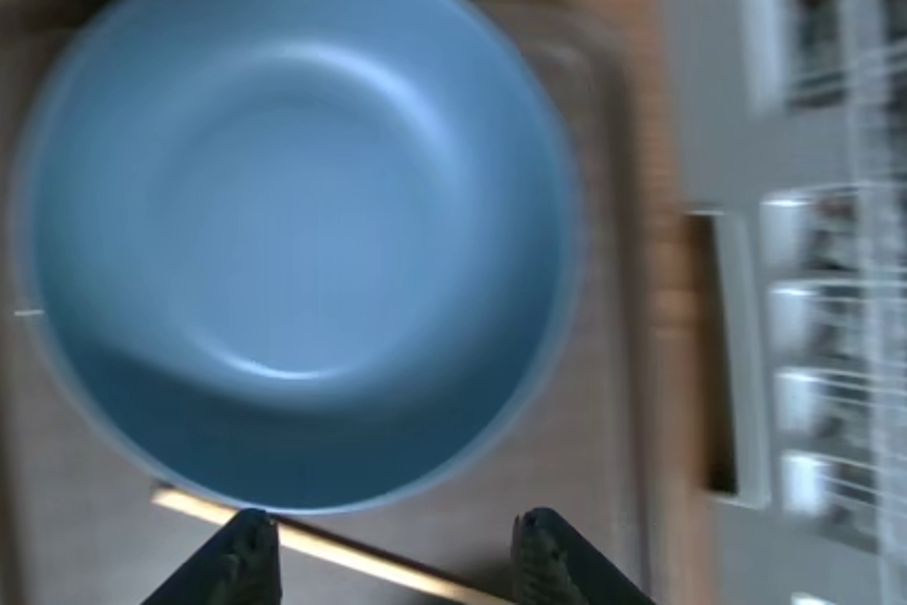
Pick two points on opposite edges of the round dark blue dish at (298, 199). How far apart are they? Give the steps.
Actual size ≈ 20.4 cm
Opposite edges: (17, 227), (576, 227)
Apparent size = 576 − 17 = 559 px
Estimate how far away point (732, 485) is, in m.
0.35
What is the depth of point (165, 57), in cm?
24.5
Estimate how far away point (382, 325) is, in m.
0.30
